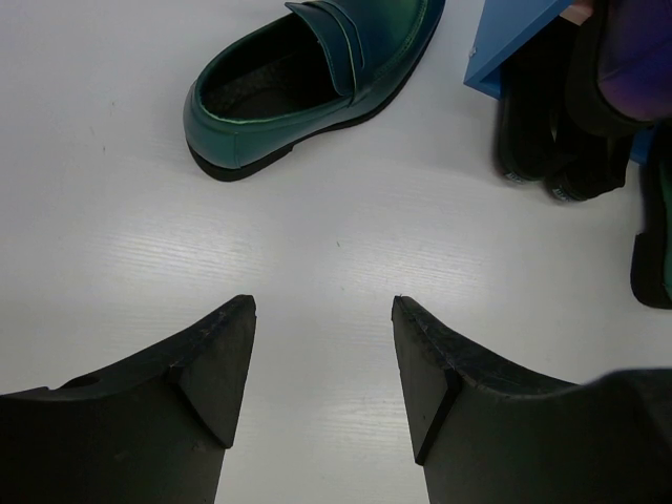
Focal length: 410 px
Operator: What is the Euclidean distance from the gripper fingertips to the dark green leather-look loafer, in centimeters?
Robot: 28
